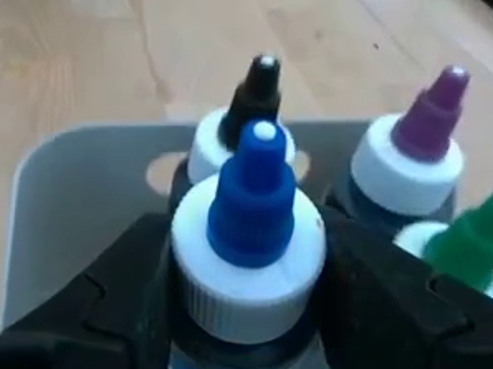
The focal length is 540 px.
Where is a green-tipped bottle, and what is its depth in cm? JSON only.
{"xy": [470, 249], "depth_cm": 11.0}
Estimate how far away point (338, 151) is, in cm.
19.8
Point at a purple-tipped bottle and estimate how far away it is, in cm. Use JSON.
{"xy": [422, 149], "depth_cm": 14.1}
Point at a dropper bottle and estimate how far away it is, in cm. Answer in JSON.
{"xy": [248, 240], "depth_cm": 8.1}
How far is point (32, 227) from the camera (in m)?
0.152
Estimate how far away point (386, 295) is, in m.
0.070
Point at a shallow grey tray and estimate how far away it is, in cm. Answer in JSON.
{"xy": [47, 224], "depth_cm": 16.2}
